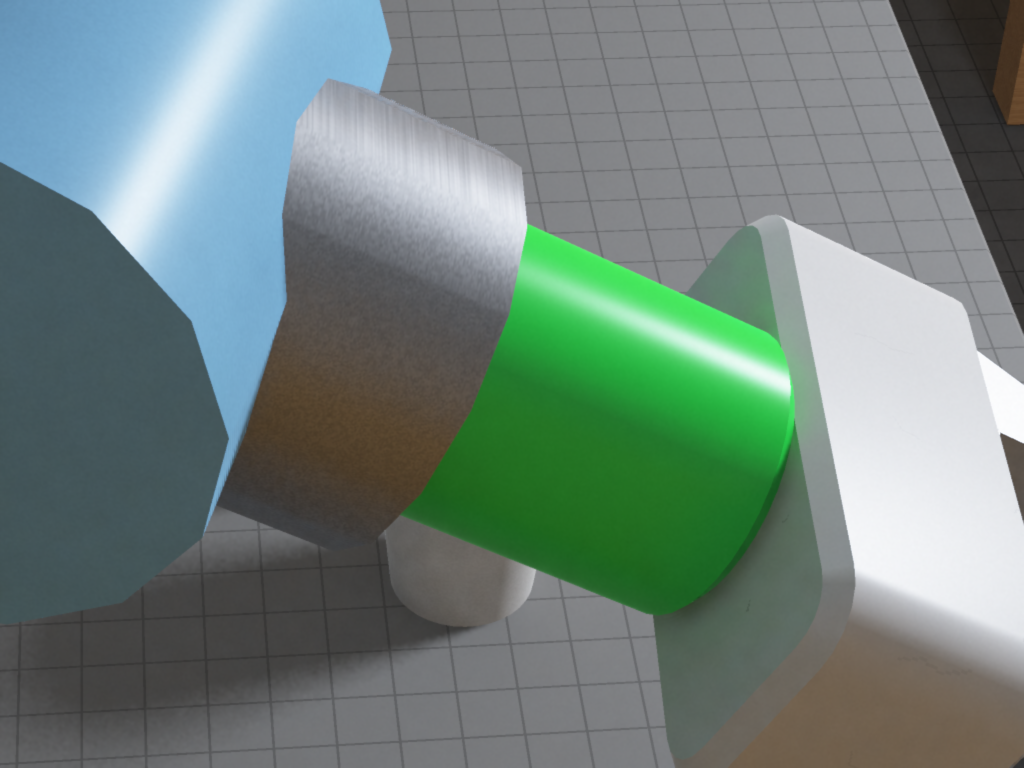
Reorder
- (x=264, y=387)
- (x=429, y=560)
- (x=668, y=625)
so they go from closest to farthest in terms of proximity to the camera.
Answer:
(x=264, y=387)
(x=668, y=625)
(x=429, y=560)

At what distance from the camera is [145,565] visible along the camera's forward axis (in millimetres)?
405

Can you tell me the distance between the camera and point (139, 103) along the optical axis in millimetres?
381

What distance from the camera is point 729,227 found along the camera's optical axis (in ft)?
3.509

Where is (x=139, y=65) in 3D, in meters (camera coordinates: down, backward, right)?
(-0.045, -0.387, -0.053)

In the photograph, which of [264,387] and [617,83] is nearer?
[264,387]

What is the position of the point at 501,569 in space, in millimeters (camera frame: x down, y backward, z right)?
(60, -881, -3)

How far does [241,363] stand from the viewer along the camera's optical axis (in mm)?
390

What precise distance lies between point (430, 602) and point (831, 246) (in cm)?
41.2

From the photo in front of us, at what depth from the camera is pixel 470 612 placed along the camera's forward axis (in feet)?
2.929

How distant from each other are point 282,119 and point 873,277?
0.138 metres

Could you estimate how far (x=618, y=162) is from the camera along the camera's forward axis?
1.099m

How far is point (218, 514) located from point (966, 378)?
0.478 meters

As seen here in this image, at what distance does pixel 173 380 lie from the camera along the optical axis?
14.95 inches

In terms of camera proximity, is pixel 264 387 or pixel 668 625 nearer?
pixel 264 387

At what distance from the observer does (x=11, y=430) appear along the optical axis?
0.392m

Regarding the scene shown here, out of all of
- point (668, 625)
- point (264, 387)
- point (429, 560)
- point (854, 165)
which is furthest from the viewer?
point (854, 165)

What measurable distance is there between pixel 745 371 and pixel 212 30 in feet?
0.359

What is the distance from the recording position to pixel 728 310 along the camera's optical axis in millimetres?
496

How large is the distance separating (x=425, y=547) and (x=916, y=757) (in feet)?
1.449

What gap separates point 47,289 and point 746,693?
13.5cm

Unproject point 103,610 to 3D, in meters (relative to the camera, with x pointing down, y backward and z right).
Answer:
(0.074, -0.896, -0.134)
